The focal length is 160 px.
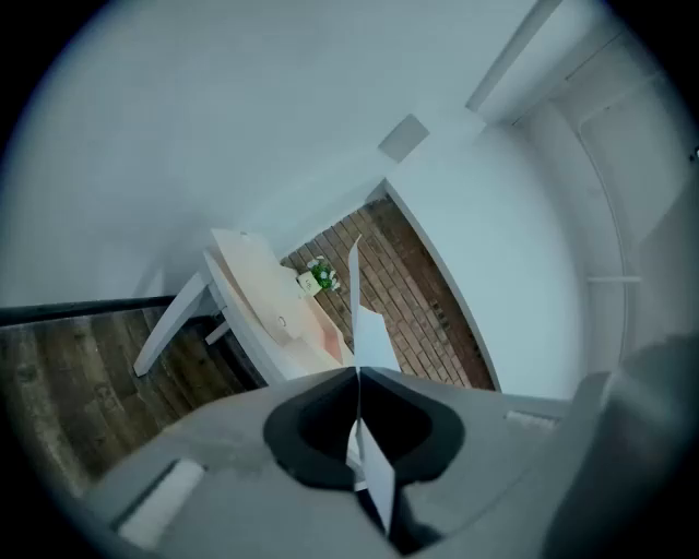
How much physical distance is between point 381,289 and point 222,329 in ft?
3.254

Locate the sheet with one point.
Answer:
(371,340)

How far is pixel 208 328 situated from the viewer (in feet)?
2.984

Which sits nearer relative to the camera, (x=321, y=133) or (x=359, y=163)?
(x=321, y=133)

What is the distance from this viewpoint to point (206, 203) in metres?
0.424

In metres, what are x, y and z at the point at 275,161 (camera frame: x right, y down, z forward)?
(-0.270, -0.424, 0.467)

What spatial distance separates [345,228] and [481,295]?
82.9 cm

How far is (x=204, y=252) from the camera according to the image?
29.2 centimetres

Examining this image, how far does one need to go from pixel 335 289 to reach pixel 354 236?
31.5 cm

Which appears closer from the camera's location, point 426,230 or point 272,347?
point 272,347

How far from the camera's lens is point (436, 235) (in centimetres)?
75.5

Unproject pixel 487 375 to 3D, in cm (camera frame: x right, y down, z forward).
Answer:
(97.0, 67.0, 90.4)

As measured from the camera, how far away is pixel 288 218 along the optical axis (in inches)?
27.00

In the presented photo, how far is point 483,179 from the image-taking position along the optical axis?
0.742 metres

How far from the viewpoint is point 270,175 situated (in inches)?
20.05

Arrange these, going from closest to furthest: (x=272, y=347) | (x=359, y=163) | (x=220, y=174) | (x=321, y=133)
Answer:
1. (x=272, y=347)
2. (x=220, y=174)
3. (x=321, y=133)
4. (x=359, y=163)

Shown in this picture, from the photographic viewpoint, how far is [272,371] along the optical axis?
0.952 ft

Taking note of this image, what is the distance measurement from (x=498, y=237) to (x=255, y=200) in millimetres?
1243
